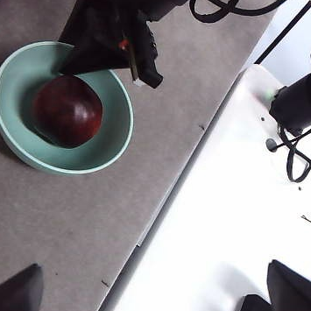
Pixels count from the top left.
Q: How wide is the plum near x=68, y=110, so I know how far to open the claw?
A: Edge to edge, the plum near x=68, y=110 spans 61 mm.
Q: Where along the depth axis is the plum near x=68, y=110, counting from the camera?
A: The camera sees the plum near x=68, y=110 at a depth of 334 mm.
